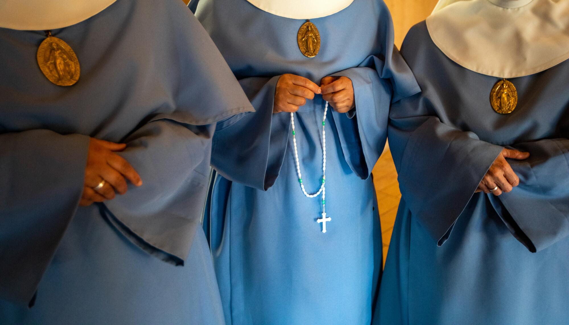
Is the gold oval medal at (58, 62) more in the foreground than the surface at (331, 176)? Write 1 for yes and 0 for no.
1
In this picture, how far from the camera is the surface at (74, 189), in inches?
31.0
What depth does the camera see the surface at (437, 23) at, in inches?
45.5
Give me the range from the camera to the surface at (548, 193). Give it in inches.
39.4
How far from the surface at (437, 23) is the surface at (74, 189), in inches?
31.3
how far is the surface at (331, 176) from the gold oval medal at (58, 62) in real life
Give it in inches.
22.4
